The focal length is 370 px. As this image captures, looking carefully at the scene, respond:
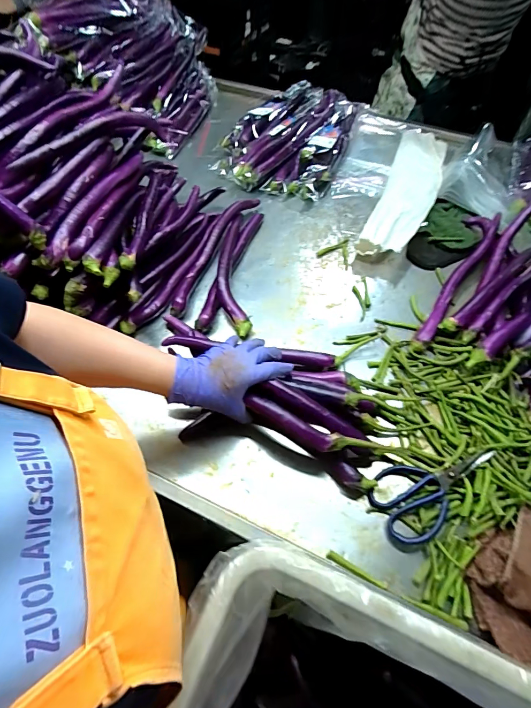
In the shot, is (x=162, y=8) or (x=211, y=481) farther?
(x=162, y=8)

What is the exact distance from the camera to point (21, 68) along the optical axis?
647 millimetres

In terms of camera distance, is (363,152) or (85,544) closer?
(85,544)

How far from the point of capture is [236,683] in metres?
0.343

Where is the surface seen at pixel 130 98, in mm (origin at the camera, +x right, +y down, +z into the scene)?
(-369, -700, 993)

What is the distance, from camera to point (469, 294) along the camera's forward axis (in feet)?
2.326

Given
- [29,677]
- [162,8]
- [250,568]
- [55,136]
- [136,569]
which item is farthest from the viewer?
[162,8]

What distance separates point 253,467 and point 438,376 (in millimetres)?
336

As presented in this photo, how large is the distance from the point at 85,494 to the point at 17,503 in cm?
4.5

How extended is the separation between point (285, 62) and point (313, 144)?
146.5 cm

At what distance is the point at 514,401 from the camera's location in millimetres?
579

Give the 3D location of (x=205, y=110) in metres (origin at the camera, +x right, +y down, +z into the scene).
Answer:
(-0.186, -0.756, 1.124)

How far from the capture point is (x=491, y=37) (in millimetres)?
1032

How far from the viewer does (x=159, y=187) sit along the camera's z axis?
77.5 cm

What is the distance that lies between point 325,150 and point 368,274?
1.285ft

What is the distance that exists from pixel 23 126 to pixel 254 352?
0.566 m

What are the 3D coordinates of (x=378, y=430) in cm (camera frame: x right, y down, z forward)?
(17.1, 11.5, 57.1)

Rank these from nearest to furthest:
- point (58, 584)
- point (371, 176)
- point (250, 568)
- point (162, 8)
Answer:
point (58, 584)
point (250, 568)
point (371, 176)
point (162, 8)

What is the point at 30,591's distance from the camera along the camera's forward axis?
19.2 centimetres

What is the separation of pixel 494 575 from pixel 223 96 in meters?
1.421

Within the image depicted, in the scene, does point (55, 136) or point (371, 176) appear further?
point (371, 176)

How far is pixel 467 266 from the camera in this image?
2.421 ft

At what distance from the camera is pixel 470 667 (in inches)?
12.56
